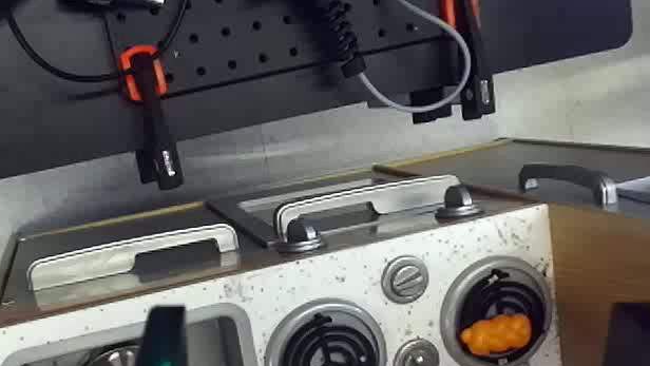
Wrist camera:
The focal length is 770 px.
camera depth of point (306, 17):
0.669 m
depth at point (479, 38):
0.651 m
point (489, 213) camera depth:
0.879 m
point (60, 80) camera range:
0.637 m
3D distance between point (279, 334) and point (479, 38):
0.356 m
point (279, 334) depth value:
0.798 m
